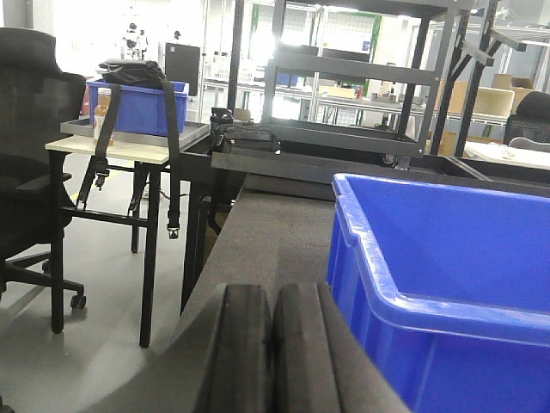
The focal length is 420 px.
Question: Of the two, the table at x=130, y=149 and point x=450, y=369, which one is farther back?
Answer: table at x=130, y=149

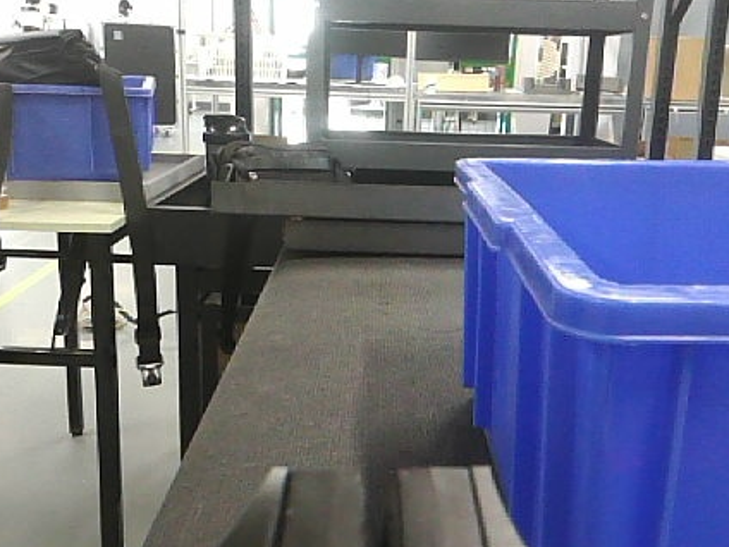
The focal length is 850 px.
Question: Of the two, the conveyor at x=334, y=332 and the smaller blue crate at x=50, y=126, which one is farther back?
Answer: smaller blue crate

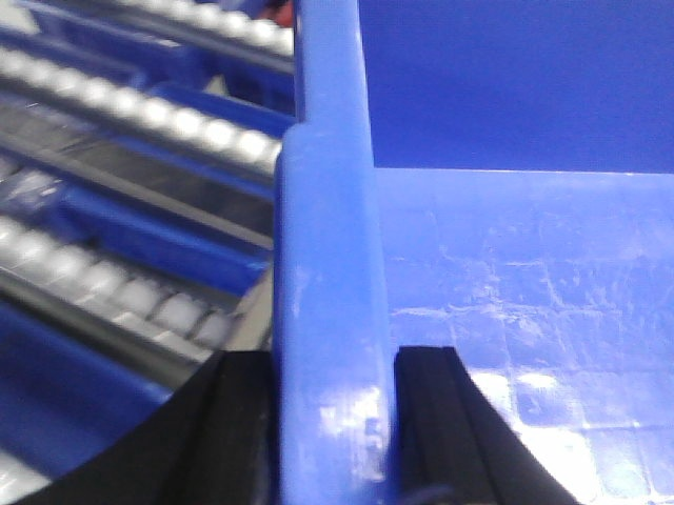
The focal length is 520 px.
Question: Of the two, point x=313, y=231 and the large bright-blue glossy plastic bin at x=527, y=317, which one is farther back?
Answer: large bright-blue glossy plastic bin at x=527, y=317

